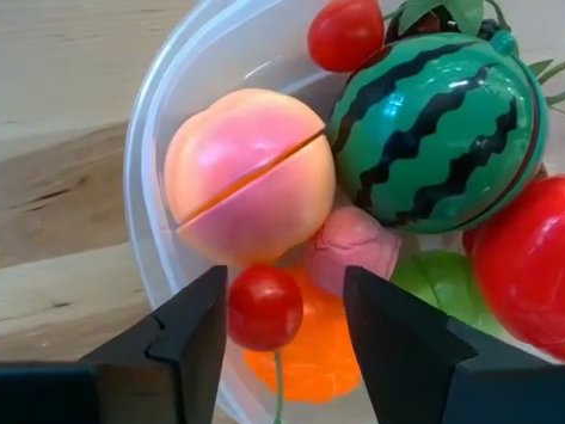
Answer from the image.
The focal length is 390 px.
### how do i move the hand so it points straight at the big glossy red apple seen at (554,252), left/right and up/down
Right: 0.069 m, up: 0.012 m

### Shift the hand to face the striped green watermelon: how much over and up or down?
Right: 0.035 m, up: 0.044 m

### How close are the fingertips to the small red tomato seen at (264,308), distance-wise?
0.012 m

